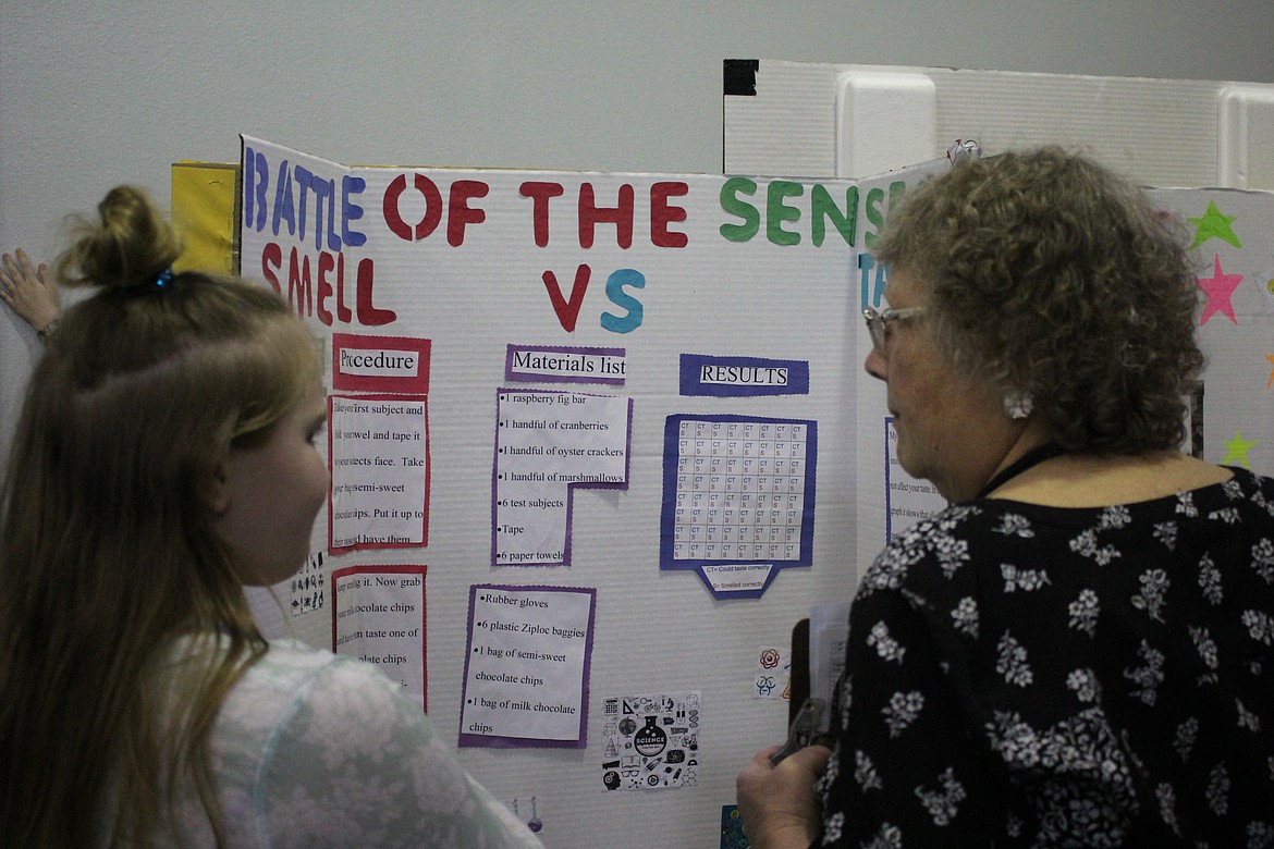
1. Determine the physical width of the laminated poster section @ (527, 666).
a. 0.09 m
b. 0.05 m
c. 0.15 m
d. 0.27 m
c.
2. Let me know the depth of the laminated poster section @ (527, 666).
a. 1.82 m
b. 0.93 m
a.
